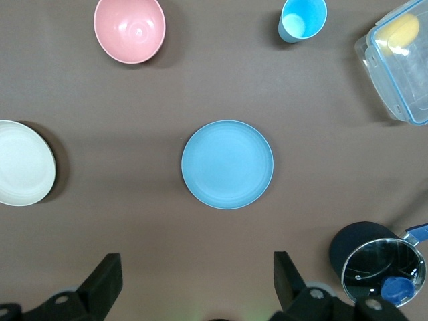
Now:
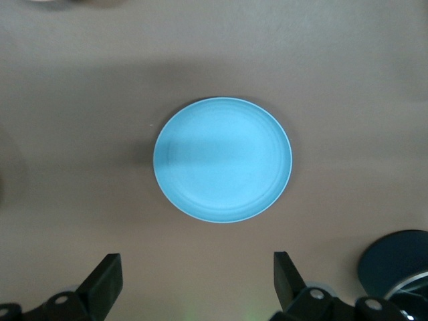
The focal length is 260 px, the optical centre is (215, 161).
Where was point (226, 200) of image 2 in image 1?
[228, 194]
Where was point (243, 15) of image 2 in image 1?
[241, 74]
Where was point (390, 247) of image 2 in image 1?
[349, 232]
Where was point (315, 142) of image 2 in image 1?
[289, 152]
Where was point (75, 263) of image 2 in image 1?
[112, 246]
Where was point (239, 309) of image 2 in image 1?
[237, 293]
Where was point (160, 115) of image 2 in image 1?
[187, 132]
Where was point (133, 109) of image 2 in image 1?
[170, 127]
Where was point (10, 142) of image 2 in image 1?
[85, 148]
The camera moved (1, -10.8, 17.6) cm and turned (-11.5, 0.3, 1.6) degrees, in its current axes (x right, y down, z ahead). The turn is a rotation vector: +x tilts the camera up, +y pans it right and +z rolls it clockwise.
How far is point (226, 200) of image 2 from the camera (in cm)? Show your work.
Match in image 1: (228, 194)
Lens distortion: small
With the camera's turn undone = (228, 194) rotated by (11.5, -0.3, -1.6) degrees = (227, 141)
Disparity in y = 141 − 200 = -59 px
Pixels from centre = 141 − 161 = -20 px
Depth = (focal length × move down − pixels from centre × move ahead) / disparity = (260 × (-10.8) − (-20) × 17.6) / (-59) = (-2808 − (-352)) / (-59) = -2456 / (-59) = 41.6 cm
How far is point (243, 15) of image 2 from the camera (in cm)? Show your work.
Match in image 1: (241, 74)
Lens distortion: small
With the camera's turn undone = (241, 74) rotated by (11.5, -0.3, -1.6) degrees = (239, 10)
Disparity in y = 10 − 15 = -5 px, too small to triangulate
Depth ≈ 31.2 cm
